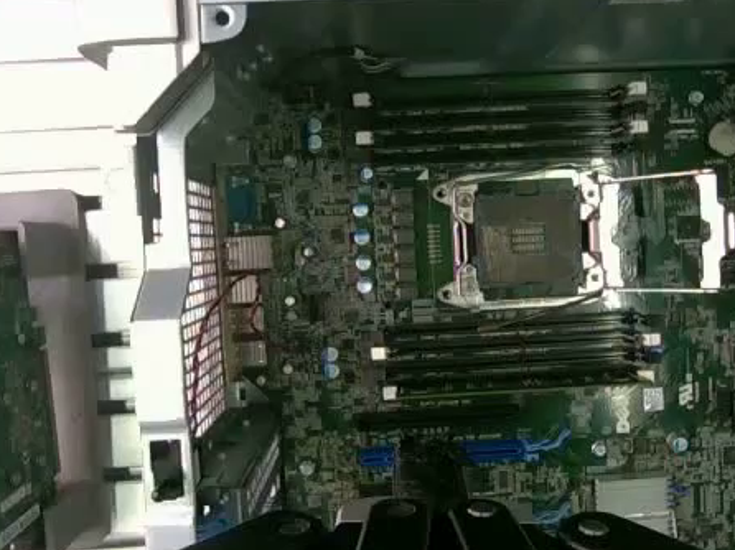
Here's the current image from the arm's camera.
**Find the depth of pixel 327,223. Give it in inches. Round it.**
14 in.

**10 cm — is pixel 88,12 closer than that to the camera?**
No.

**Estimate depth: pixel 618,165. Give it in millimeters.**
350 mm.

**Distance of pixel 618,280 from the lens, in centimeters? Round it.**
34 cm.

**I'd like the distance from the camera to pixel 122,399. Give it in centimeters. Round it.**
39 cm.

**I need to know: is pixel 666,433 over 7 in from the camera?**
Yes.

